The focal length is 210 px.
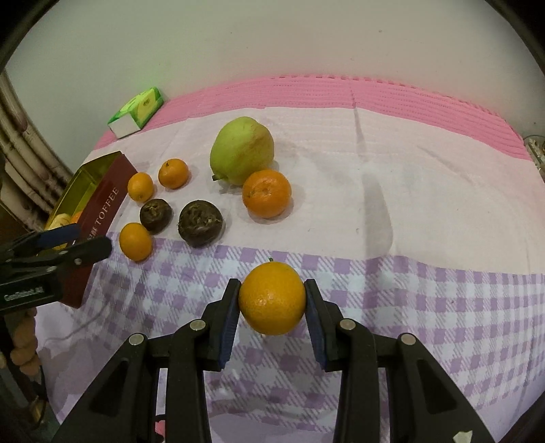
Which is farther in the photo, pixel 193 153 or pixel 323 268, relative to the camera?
pixel 193 153

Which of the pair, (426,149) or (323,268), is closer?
(323,268)

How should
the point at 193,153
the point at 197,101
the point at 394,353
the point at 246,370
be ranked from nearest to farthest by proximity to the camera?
the point at 394,353, the point at 246,370, the point at 193,153, the point at 197,101

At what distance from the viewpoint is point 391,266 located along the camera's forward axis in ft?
0.437

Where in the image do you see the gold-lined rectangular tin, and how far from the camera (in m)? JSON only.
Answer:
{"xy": [102, 218], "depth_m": 0.217}

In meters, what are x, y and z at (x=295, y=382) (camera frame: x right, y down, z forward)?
(0.017, 0.105, 0.117)

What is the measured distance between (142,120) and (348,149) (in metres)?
0.453

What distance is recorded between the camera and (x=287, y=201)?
0.567ft

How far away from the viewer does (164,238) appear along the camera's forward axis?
0.651ft

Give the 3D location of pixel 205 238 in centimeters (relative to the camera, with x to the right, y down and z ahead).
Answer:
(-5.6, 0.6, 17.4)

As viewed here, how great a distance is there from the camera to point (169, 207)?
0.207 meters

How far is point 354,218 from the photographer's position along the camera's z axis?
17.3 cm

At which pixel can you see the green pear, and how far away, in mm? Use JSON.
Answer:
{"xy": [243, 150], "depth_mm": 171}

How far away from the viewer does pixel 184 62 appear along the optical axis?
335 mm

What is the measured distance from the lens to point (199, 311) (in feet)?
0.508

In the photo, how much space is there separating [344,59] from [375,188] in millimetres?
325

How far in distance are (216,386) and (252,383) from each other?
0.028 metres

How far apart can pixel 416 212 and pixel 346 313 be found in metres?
0.114

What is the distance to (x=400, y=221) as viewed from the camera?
0.153m
